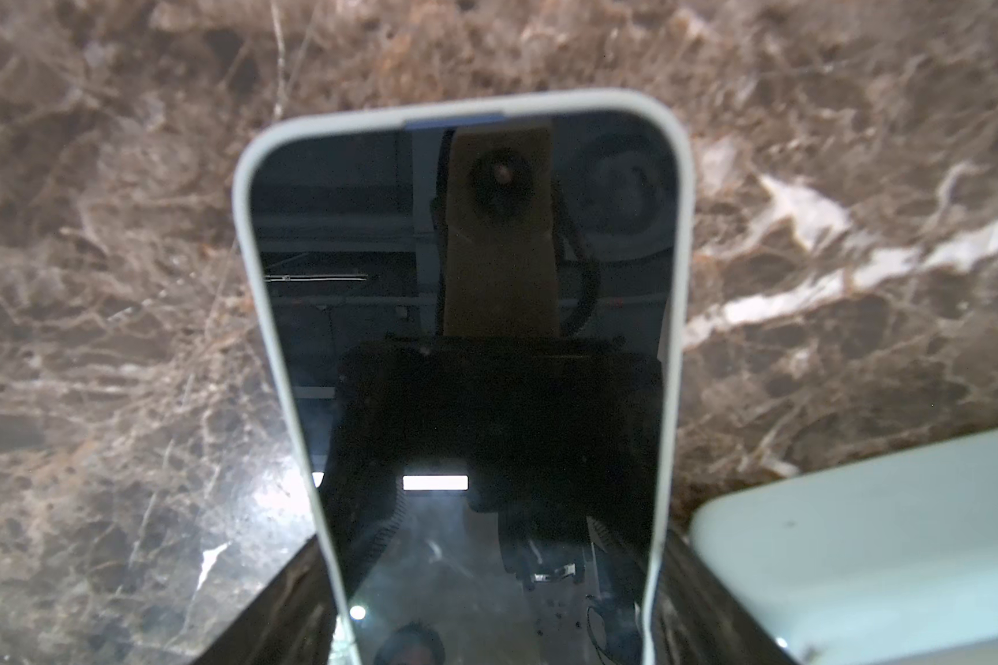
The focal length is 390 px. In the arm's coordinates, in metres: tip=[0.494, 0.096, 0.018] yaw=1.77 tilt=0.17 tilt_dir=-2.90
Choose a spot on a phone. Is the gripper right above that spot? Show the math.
Phone: at (465, 243)
Where the gripper would land: (490, 550)
Error right in the image ≈ -0.004 m
Error up in the image ≈ 0.069 m
Image right, in the arm's axes = (cos(yaw), sin(yaw)) = (cos(1.77), sin(1.77)) = (-0.198, 0.980)
Image up, in the arm's axes = (-sin(yaw), cos(yaw)) = (-0.980, -0.198)
Move = error right · image right + error up · image up = -0.004 · (-0.198, 0.980) + 0.069 · (-0.980, -0.198) = (-0.067, -0.018) m
Goal = tip + move = (0.494, 0.096) + (-0.067, -0.018) = (0.427, 0.078) m
Distance to move = √((-0.067)² + (-0.018)²) = 0.069 m
Lined up (within 0.02 m)? 0.069 ≥ 0.02, so no
